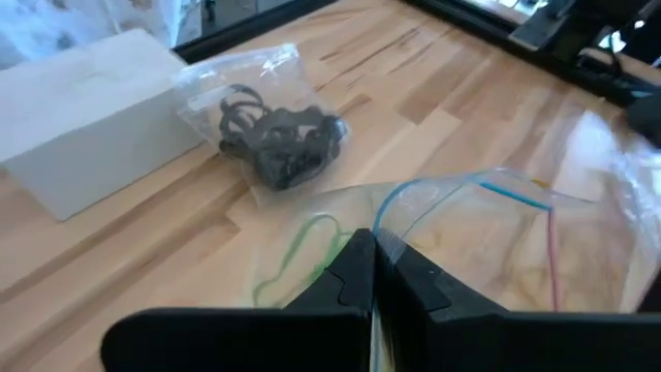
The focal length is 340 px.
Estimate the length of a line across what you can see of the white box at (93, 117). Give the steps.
True span ≈ 13.1 cm
Edges: (73, 50), (115, 190)
Apparent span = √((115 - 73)² + (190 - 50)²) = 146 px
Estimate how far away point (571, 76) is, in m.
0.519
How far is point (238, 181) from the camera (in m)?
0.336
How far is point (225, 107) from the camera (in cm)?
30.9
